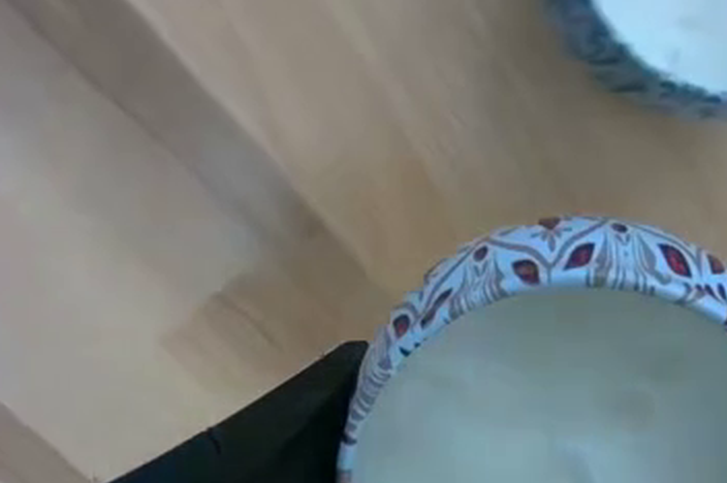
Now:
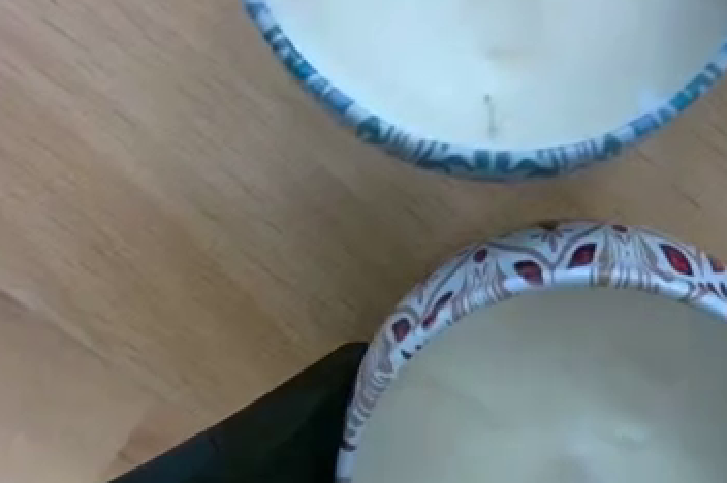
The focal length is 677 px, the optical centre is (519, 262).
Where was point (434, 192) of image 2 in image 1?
[585, 123]
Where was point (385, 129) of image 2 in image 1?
[632, 54]
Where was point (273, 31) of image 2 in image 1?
out of view
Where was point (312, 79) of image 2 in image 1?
[596, 10]
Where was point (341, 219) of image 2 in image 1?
[511, 127]
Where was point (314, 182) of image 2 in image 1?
[499, 94]
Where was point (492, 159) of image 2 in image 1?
[695, 91]
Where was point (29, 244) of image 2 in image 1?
[268, 92]
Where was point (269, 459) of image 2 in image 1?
on the gripper
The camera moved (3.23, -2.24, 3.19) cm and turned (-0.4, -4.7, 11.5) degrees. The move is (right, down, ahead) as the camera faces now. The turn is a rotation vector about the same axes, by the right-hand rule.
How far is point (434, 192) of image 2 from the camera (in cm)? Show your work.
In image 1: (585, 123)
Lens distortion: small
Corrected for the turn = (585, 123) rotated by (0.4, 4.7, -11.5) degrees = (611, 101)
Parallax in x = 611 − 434 = 177 px
Pixels from centre = 611 − 519 = 92 px
Depth = (focal length × move right − pixels from centre × move ahead) ÷ parallax = (677 × 3.23 − 92 × 3.19) ÷ 177 = (2186.71 − 293.48) ÷ 177 = 1893.23 ÷ 177 = 10.7 cm
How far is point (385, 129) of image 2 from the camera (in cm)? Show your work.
In image 1: (632, 54)
Lens distortion: small
Corrected for the turn = (632, 54) rotated by (0.4, 4.7, -11.5) degrees = (645, 21)
Parallax in x = 645 − 385 = 260 px
Pixels from centre = 645 − 519 = 126 px
Depth = (focal length × move right − pixels from centre × move ahead) ÷ parallax = (677 × 3.23 − 126 × 3.19) ÷ 260 = (2186.71 − 401.94) ÷ 260 = 1784.77 ÷ 260 = 6.9 cm
